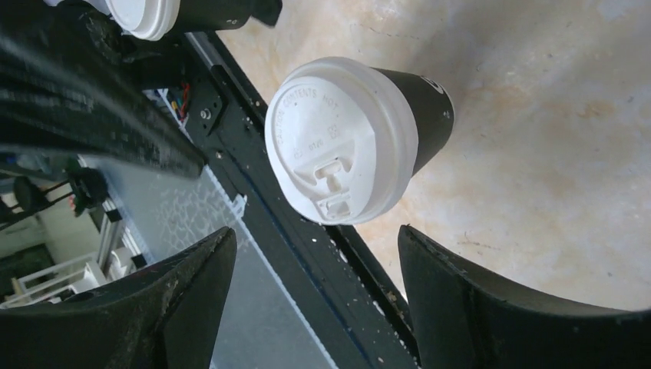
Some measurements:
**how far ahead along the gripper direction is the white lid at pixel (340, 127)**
1.7 inches

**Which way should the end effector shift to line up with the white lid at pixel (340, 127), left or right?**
right

